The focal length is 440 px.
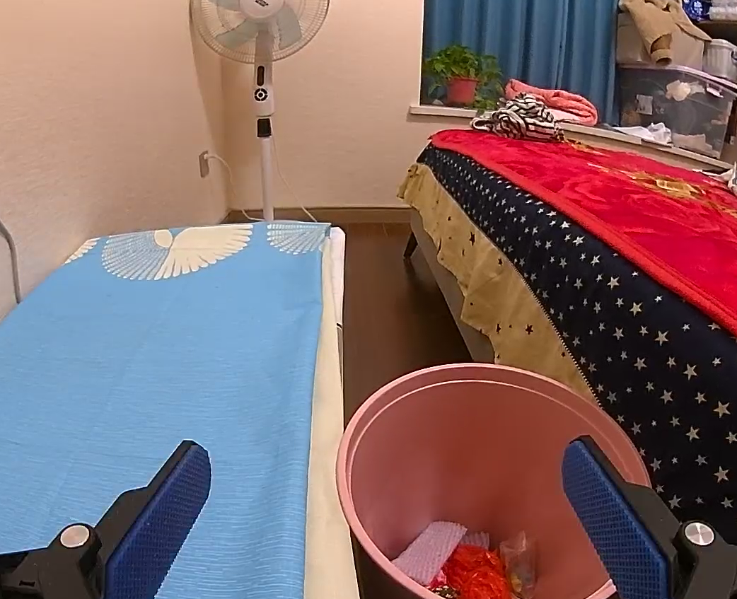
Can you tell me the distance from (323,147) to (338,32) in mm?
471

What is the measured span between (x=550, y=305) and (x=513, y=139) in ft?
2.132

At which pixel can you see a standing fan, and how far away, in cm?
[262,18], 110.4 cm

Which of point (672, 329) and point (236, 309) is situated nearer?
point (672, 329)

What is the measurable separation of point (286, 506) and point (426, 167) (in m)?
1.076

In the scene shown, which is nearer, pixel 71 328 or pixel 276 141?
pixel 71 328

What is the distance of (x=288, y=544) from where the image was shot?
0.210m

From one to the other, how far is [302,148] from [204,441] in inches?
59.33

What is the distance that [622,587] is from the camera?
2.50 inches

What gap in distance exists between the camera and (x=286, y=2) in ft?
3.681

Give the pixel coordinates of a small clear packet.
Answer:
(520, 559)

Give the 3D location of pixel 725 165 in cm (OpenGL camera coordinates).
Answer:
(190.4, 76.8, -167.6)

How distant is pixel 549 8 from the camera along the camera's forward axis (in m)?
1.880

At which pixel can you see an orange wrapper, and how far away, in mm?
[481, 580], 368 mm

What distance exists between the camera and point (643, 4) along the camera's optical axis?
160.9cm

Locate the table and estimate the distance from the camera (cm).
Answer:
[332,498], 25.8 cm

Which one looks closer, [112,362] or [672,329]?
[672,329]

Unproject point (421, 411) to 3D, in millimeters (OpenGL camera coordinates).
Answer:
(48, -102, -387)

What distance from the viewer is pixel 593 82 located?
2069 millimetres

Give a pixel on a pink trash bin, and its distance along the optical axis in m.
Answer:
(484,428), 0.404 m

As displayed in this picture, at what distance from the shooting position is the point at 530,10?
1914 mm

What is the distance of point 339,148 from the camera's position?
164.4cm
